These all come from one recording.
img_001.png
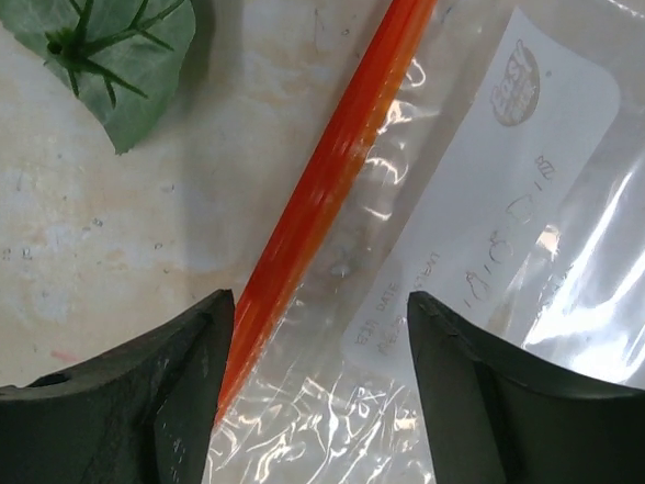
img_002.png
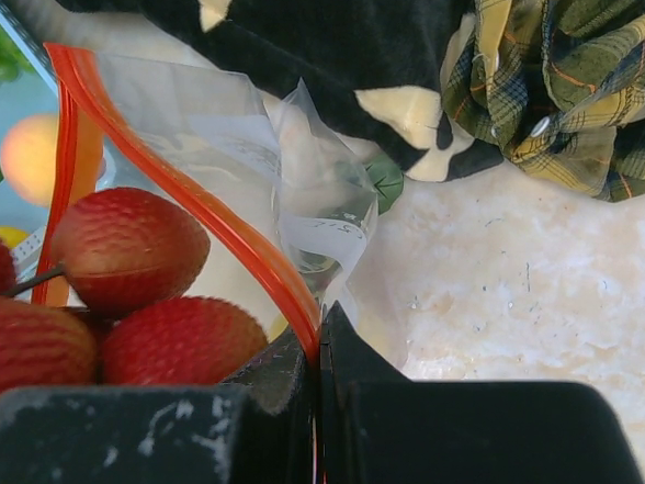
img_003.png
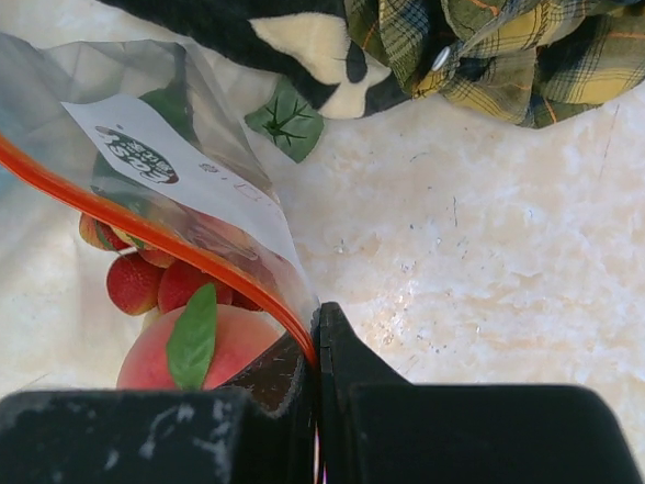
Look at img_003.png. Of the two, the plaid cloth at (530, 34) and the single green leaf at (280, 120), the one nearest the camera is the plaid cloth.
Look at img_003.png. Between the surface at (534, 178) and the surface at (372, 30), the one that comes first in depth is the surface at (372, 30).
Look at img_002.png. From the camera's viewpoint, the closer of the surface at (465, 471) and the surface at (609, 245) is the surface at (465, 471).
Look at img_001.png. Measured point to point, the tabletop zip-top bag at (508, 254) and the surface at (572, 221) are 1.1 inches apart.
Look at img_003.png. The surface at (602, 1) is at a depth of 9.9 inches.
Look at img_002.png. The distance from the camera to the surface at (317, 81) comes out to 12.5 inches.
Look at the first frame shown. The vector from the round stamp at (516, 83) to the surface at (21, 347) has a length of 8.2 inches.
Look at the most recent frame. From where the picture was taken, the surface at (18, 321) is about 13.8 inches away.
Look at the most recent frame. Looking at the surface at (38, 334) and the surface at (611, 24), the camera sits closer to the surface at (611, 24).
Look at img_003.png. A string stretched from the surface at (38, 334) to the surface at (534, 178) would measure 17.0 inches.
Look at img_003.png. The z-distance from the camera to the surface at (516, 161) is 14.0 inches.
